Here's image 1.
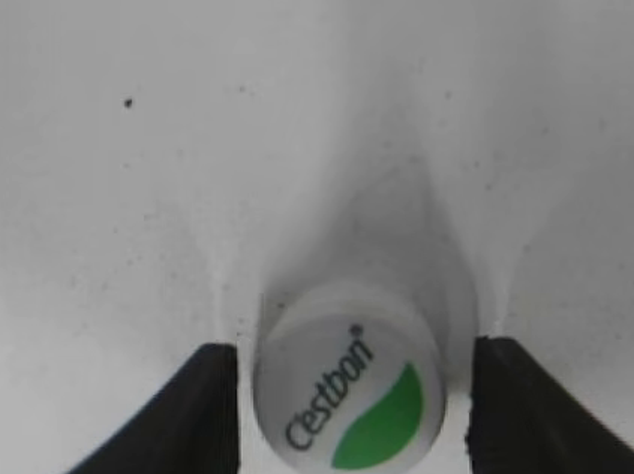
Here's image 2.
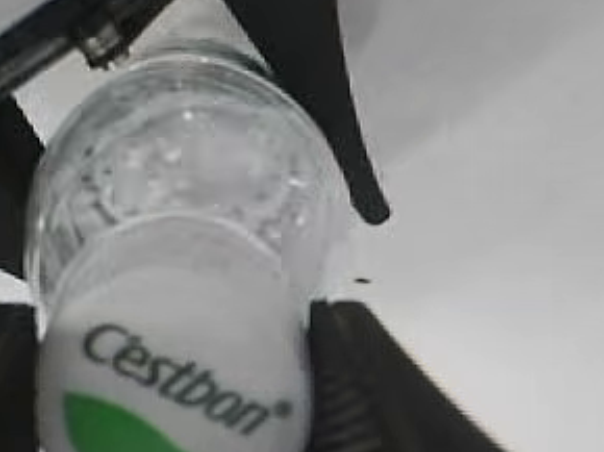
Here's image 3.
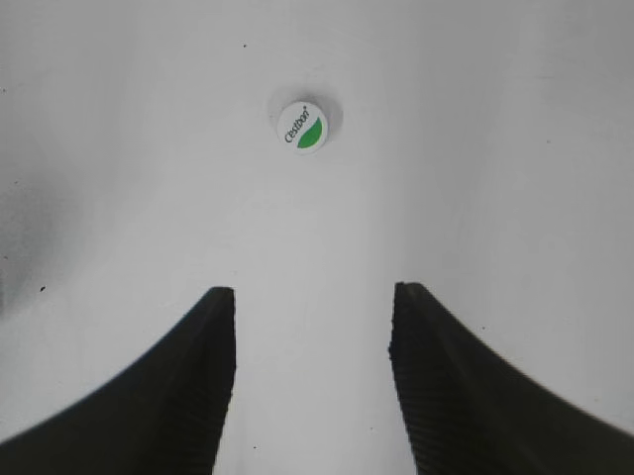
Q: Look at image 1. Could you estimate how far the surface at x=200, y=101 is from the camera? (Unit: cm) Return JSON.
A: {"answer_cm": 11.3}
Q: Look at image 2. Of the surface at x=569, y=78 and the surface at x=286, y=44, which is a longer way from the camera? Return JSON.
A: {"answer": "surface at x=569, y=78"}
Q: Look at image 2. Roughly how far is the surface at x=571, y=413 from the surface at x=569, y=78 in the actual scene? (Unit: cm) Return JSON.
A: {"answer_cm": 9.4}
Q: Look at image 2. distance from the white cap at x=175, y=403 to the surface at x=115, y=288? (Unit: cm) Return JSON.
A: {"answer_cm": 1.4}
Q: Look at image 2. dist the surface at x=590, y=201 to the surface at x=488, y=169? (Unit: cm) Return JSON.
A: {"answer_cm": 2.8}
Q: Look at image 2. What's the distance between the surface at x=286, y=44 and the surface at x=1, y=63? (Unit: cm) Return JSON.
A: {"answer_cm": 5.5}
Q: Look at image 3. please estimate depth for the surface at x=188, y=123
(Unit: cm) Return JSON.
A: {"answer_cm": 29.2}
